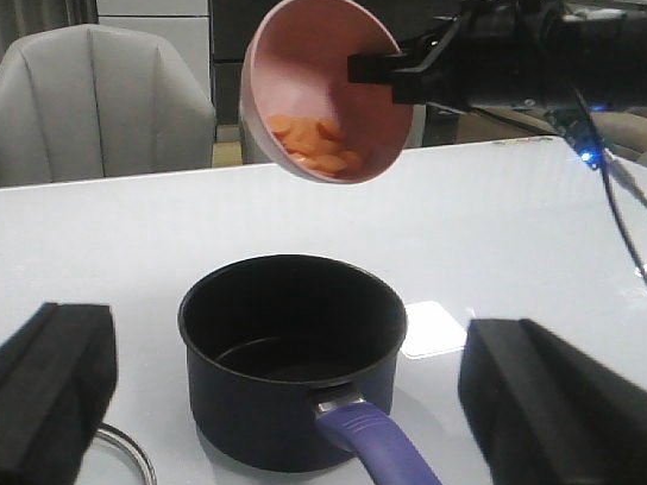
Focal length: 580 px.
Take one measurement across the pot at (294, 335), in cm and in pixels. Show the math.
True size ≈ 14.0 cm
Opposite edges: (205, 437), (392, 381)
Apparent size = sqrt((392 - 205)^2 + (437 - 381)^2) = 195 px
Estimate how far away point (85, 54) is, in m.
1.317
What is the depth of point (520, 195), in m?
0.896
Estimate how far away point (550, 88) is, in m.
0.349
